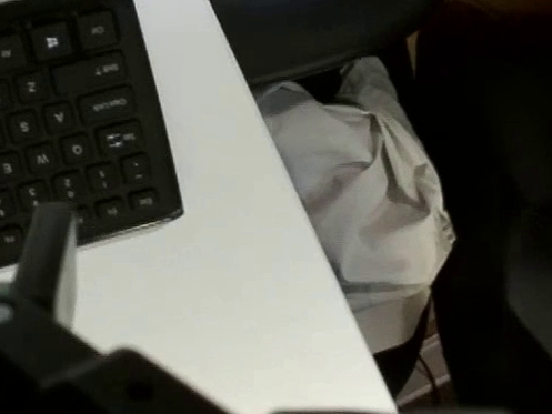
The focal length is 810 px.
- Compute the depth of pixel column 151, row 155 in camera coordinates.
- About 17.1 inches.
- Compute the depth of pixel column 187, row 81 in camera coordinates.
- About 17.4 inches.
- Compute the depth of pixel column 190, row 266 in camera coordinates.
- About 19.1 inches.
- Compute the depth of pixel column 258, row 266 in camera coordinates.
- About 19.7 inches.
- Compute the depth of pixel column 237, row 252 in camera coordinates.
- About 19.4 inches.
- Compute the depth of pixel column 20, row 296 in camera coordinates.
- About 4.6 inches.
